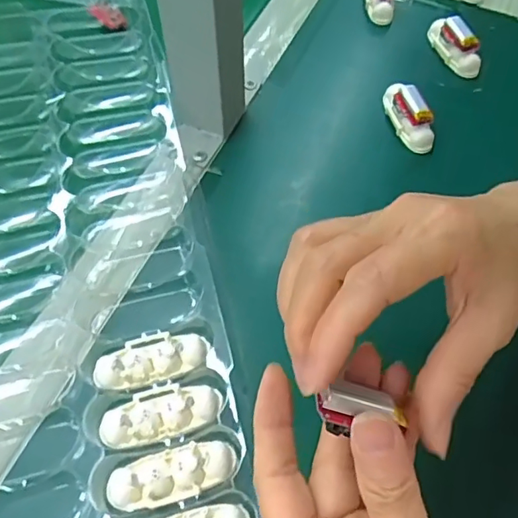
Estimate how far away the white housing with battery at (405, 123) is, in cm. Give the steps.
Opposite edges: (394, 83), (429, 153)
True size ~ 5.9 cm
Apparent size = sqrt((429 - 394)**2 + (153 - 83)**2) = 78 px
Focal length ~ 520 px
Depth = focal length * true size / apparent size = 520 * 5.9 / 78 = 39.3 cm
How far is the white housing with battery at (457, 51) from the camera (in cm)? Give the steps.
Opposite edges: (435, 20), (478, 75)
True size ~ 5.9 cm
Apparent size = sqrt((478 - 435)**2 + (75 - 20)**2) = 70 px
Depth = focal length * true size / apparent size = 520 * 5.9 / 70 = 43.8 cm
